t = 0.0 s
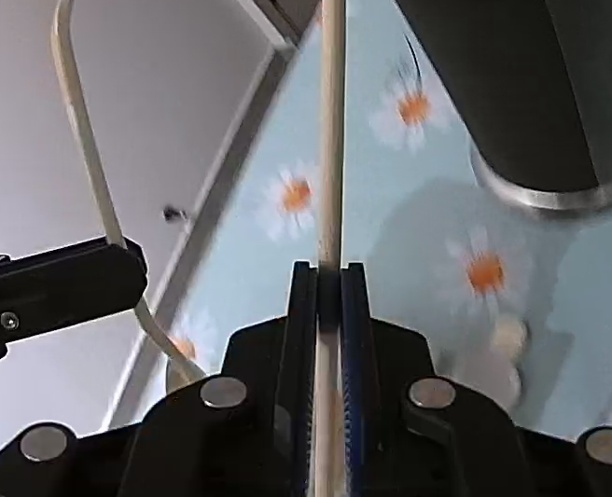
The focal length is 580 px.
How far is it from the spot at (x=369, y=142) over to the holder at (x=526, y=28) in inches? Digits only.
8.0
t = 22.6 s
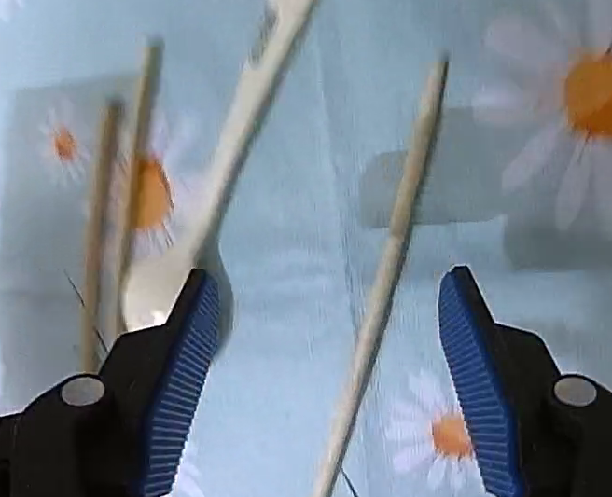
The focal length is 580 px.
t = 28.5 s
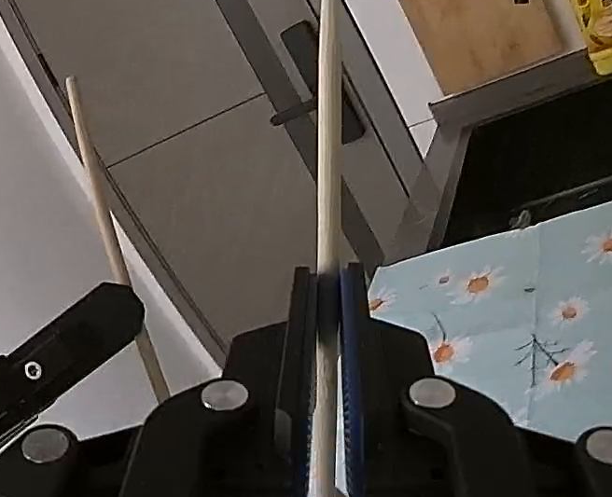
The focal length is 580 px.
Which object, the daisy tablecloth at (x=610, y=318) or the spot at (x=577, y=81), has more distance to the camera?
spot at (x=577, y=81)
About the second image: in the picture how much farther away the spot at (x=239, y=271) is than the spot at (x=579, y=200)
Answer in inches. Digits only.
2.0
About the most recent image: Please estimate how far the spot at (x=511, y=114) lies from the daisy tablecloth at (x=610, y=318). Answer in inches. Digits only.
24.2
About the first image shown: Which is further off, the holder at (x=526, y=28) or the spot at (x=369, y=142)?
spot at (x=369, y=142)
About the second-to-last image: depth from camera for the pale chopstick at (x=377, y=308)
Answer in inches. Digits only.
6.5
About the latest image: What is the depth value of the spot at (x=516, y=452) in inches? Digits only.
2.8
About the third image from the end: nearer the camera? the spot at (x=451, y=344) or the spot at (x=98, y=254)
spot at (x=98, y=254)
